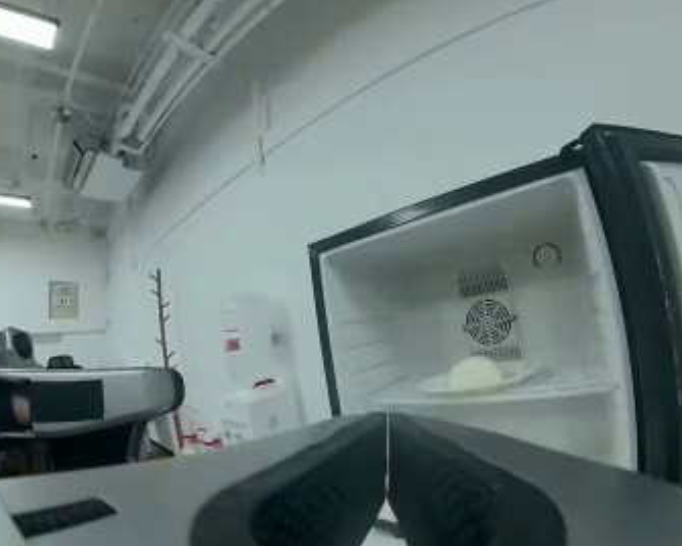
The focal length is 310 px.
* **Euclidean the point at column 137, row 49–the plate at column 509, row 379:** 2.708 m
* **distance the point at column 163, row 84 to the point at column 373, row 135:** 1.640 m
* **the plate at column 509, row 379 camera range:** 0.342 m
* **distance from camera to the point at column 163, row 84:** 1.808 m
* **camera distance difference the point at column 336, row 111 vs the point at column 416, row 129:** 0.269 m
